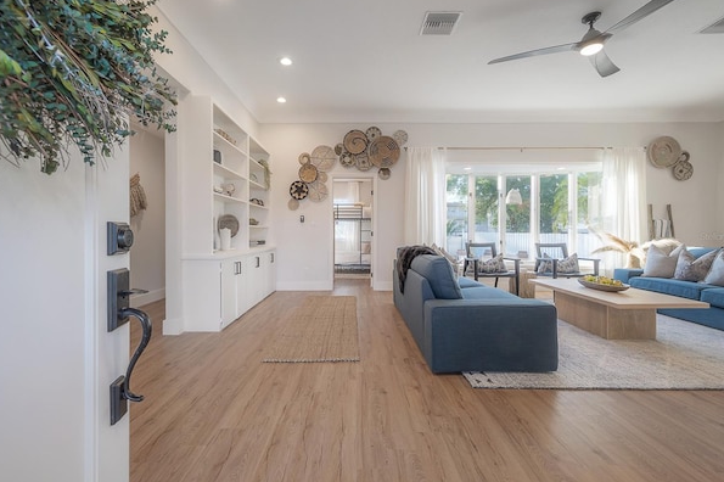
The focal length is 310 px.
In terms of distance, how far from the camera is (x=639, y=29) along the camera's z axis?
3.26m

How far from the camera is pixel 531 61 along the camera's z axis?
12.5 ft

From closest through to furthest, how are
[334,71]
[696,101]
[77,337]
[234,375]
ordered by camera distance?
1. [77,337]
2. [234,375]
3. [334,71]
4. [696,101]

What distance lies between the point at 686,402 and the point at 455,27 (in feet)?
11.5

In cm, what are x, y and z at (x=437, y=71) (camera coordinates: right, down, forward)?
(96, -219, 401)

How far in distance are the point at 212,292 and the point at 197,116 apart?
1864 mm

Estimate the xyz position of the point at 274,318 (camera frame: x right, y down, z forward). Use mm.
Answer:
(-1061, 926, 3741)

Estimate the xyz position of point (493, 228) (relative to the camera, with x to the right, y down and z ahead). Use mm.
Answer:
(2513, -253, 6056)

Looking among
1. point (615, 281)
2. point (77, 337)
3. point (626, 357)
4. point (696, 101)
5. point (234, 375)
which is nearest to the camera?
point (77, 337)

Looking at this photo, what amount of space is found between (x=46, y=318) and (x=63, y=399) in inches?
6.8

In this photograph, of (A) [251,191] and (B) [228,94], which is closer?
(B) [228,94]

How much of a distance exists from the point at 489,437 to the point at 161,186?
5453 mm

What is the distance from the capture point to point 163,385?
83.1 inches

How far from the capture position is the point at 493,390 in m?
2.11

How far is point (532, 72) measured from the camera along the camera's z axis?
4.09m

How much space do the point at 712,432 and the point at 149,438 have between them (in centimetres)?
294

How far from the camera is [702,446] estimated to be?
161cm

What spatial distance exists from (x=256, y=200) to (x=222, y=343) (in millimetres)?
2839

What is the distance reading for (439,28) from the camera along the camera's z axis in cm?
310

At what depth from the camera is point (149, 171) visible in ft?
15.4

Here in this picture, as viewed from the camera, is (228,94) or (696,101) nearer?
(228,94)

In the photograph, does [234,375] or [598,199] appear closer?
[234,375]

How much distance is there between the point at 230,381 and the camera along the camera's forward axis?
2.18m
